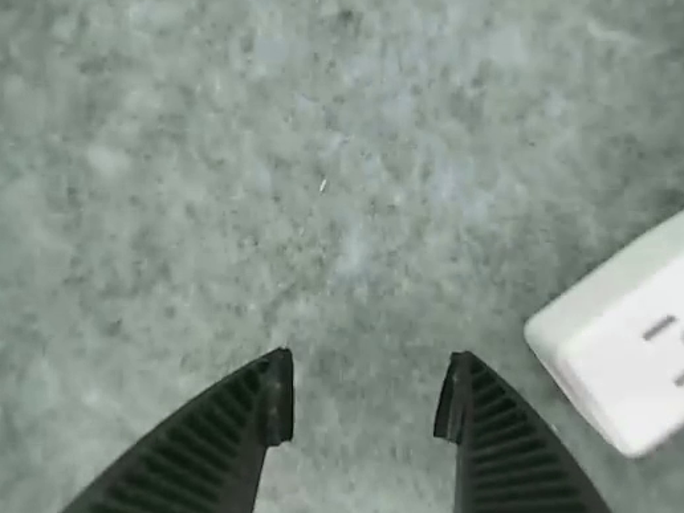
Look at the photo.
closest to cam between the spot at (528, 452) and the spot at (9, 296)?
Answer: The spot at (528, 452).
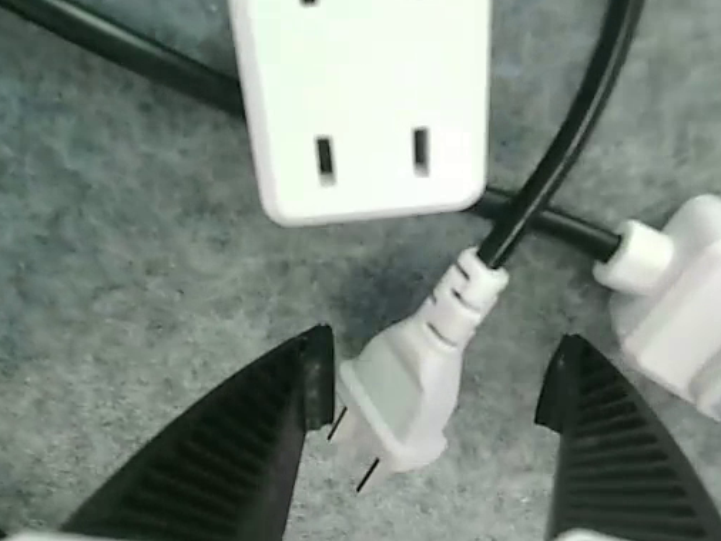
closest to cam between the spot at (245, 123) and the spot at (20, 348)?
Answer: The spot at (245, 123).
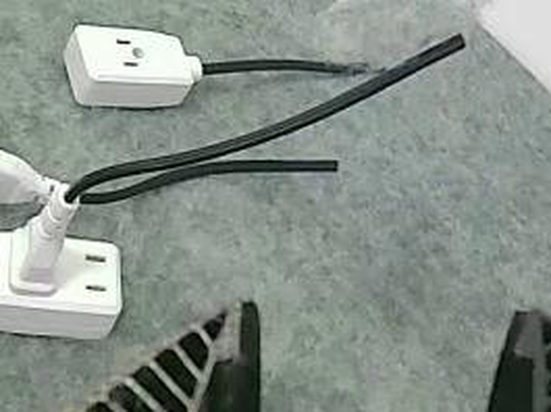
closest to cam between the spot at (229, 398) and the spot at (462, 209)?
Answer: The spot at (229, 398).
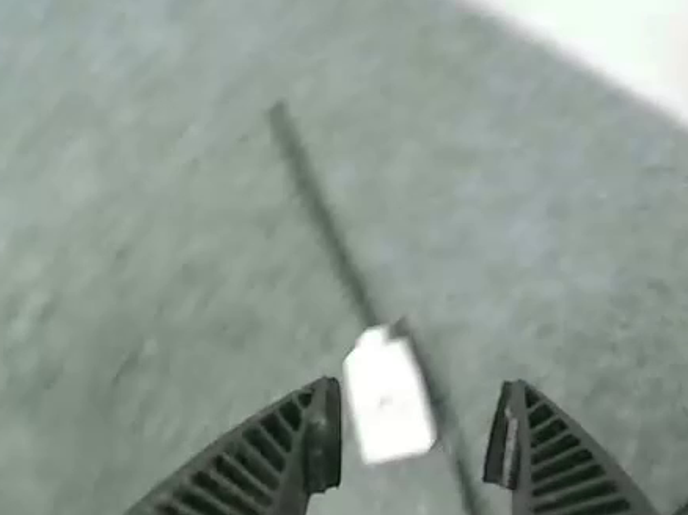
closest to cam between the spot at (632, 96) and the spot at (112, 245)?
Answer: The spot at (112, 245).
